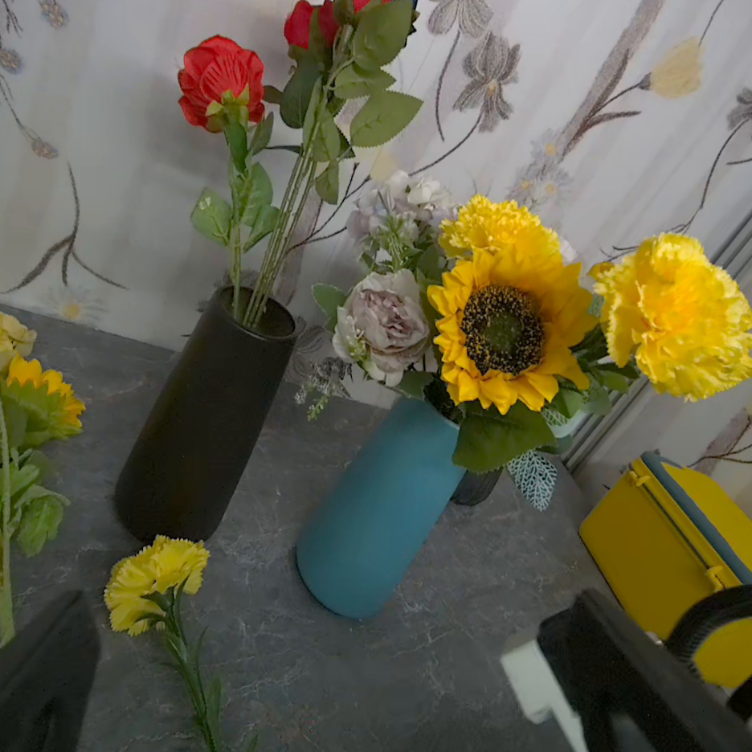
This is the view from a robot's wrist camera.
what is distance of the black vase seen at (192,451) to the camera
40.8 cm
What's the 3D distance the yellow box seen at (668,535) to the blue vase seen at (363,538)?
45.3 cm
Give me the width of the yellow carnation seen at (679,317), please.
6.4 cm
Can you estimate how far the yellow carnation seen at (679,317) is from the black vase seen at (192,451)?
32.3 cm
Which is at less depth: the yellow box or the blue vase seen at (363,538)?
the blue vase
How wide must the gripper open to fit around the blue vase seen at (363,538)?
8.3 cm
